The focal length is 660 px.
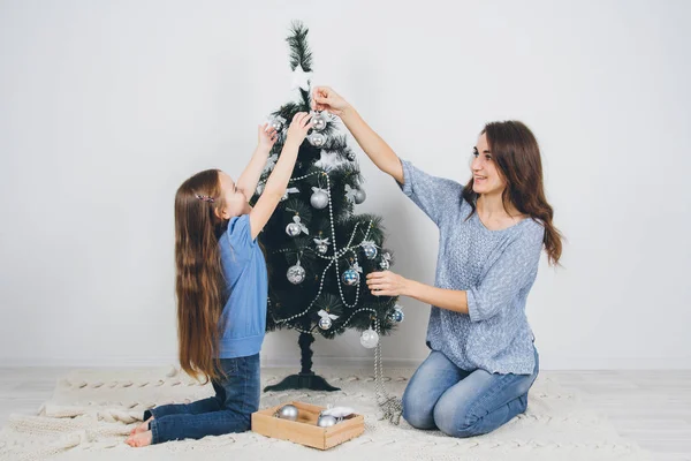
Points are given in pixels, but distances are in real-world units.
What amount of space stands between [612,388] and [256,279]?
4.95 feet

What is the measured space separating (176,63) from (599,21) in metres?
1.82

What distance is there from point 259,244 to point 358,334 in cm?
80

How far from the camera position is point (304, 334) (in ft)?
8.34

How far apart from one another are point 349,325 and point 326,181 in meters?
0.52

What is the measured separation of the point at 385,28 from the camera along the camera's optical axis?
9.22 ft

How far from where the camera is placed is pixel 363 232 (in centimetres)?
231

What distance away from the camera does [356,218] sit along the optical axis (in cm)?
236

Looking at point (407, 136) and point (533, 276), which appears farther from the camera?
point (407, 136)

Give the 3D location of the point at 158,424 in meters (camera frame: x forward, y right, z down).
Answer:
(1.90, -0.54, 0.56)

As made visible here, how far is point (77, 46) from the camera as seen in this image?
9.52 ft

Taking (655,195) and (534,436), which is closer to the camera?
(534,436)

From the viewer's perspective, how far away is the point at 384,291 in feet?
6.68

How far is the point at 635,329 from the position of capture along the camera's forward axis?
289cm

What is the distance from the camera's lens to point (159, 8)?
287 cm

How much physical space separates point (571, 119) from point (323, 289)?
1334 mm

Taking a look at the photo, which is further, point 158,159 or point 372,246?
point 158,159

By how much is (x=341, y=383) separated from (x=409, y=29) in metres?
1.50

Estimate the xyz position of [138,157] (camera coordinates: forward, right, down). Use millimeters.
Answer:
(2895, -907, -321)

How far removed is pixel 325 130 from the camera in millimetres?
2328

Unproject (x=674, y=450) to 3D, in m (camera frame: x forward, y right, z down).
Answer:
(1.93, 0.96, 0.64)
